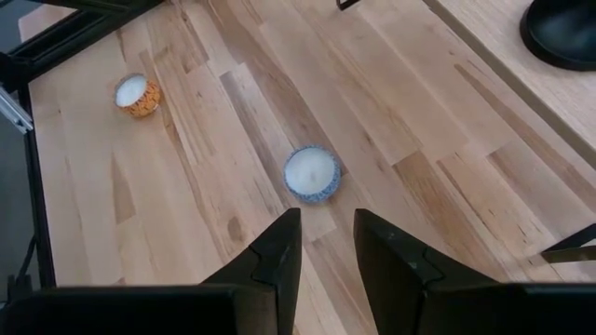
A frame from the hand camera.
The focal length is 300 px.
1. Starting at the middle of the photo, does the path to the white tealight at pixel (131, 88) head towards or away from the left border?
towards
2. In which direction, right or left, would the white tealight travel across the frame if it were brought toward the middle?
right
